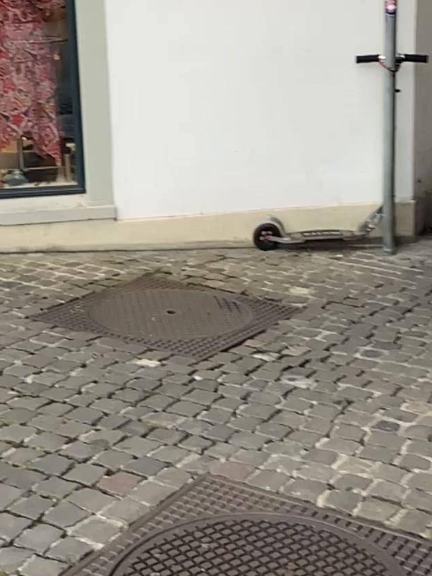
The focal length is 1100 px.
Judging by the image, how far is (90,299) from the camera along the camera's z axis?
461cm

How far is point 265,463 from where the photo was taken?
10.0 feet

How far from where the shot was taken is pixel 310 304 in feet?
15.2

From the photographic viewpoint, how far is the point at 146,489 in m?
2.90

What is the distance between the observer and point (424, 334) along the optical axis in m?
4.17
